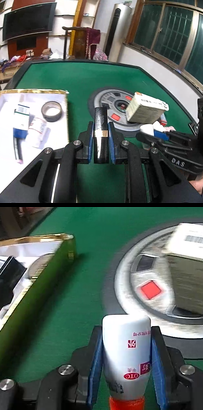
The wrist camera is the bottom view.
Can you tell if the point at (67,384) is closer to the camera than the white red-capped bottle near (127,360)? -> yep
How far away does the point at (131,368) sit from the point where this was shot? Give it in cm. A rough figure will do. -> It's about 10 cm away.
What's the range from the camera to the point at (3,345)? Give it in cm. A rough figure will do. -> The camera is 21 cm from the point at (3,345).
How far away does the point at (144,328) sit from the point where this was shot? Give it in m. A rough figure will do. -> Approximately 0.10 m.
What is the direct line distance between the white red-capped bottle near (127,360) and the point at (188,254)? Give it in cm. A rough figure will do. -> 8 cm
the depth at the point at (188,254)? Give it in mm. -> The depth is 128 mm.
